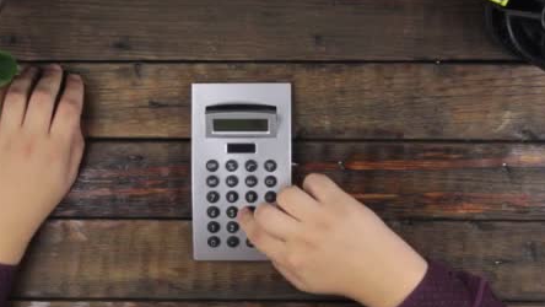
Measured across, the calculator seen at (236, 161) comes to 8.9 cm.
The object referred to as the calculator seen at (236, 161) is roughly 15.8 cm long.
